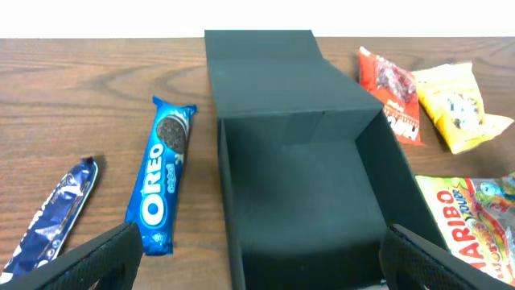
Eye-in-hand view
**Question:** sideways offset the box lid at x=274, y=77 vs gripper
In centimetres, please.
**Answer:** Right 2.1cm.

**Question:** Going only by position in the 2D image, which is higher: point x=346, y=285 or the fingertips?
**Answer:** The fingertips.

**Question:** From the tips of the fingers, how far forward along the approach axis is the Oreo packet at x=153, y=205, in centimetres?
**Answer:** 13.8cm.

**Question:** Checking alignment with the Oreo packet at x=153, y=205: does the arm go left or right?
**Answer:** Left.

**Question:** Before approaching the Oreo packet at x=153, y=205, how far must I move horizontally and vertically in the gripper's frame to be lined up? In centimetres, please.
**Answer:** Left 10.6cm and down 9.7cm.

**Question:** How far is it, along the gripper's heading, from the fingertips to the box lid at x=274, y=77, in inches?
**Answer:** 11.8in.

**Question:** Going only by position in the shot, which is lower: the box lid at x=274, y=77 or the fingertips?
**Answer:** The fingertips.

